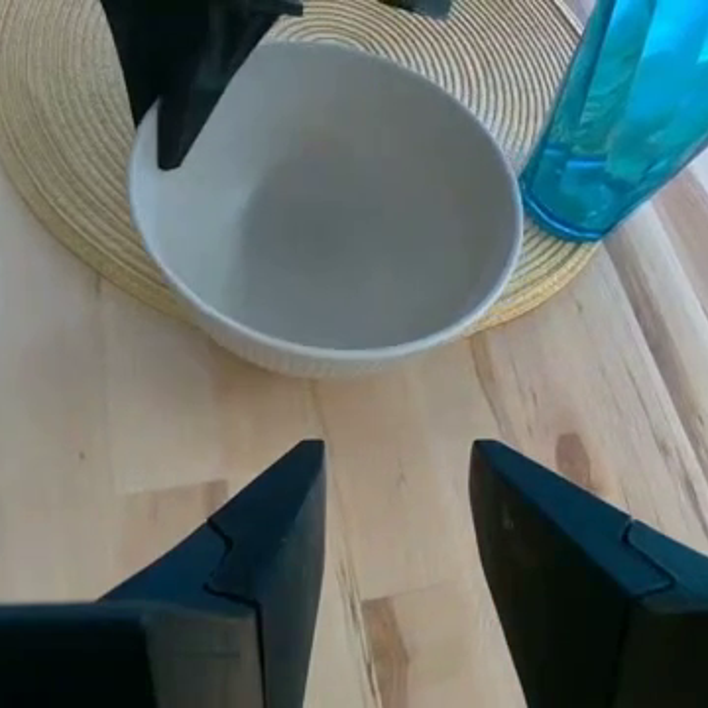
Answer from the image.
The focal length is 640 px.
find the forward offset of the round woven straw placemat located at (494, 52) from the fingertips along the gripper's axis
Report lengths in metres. 0.348
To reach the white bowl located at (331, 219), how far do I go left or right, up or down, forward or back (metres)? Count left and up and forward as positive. 0.018, 0.010, 0.208
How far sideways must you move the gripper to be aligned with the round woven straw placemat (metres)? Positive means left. -0.083
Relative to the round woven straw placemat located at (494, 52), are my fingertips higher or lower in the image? lower
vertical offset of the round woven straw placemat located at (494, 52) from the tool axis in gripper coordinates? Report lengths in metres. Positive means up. 0.094
